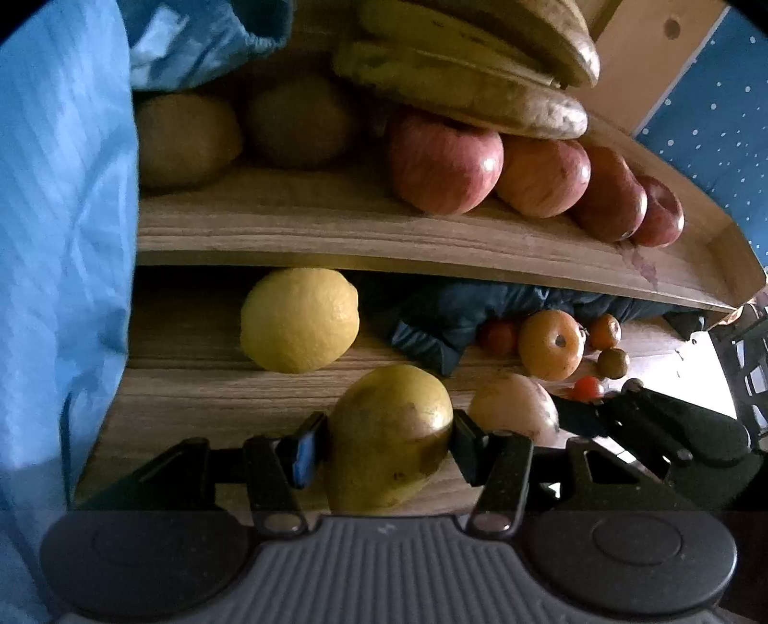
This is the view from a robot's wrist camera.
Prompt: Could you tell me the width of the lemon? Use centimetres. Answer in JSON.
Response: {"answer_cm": 5.7}

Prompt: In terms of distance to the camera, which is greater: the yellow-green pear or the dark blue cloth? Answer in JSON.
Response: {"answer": "dark blue cloth"}

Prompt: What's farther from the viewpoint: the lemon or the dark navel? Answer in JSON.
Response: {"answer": "dark navel"}

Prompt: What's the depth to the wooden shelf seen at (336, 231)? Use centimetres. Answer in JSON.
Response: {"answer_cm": 15.8}

